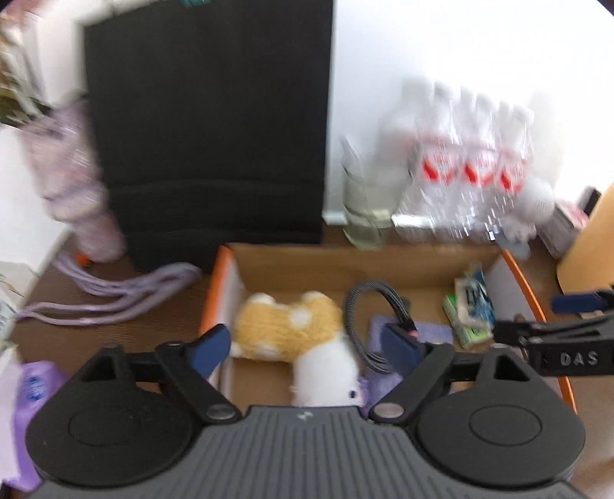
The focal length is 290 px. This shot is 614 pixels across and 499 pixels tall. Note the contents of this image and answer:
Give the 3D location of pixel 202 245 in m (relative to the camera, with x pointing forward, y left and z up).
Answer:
(0.319, 0.121, 0.015)

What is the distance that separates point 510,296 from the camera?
0.270 meters

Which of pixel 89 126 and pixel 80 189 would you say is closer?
pixel 89 126

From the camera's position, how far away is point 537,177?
12.79 inches

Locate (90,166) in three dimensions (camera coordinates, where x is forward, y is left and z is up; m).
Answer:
(0.258, 0.257, 0.109)

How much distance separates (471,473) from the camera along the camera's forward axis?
0.035 metres

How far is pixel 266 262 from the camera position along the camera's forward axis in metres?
0.294

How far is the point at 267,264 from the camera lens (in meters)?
0.295

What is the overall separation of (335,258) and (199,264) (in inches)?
6.61

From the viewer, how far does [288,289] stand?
32.3 cm

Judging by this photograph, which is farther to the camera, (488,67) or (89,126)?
(488,67)

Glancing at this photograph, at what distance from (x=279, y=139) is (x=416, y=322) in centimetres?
23.3

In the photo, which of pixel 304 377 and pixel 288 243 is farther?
pixel 288 243

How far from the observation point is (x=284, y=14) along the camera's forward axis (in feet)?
0.518

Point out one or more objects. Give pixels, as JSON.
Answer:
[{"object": "purple packet", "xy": [28, 388]}]

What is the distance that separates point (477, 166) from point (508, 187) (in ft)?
0.220

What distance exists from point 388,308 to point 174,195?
264 mm

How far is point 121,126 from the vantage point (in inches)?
8.55
